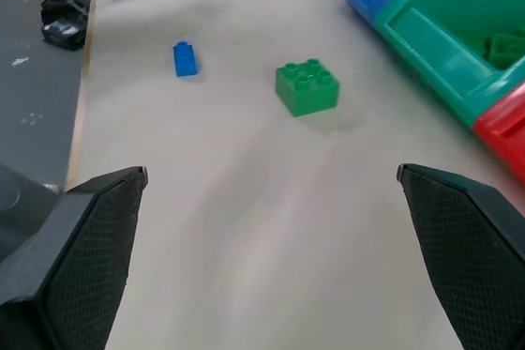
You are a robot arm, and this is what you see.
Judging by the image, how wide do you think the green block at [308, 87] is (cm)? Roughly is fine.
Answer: Roughly 4cm
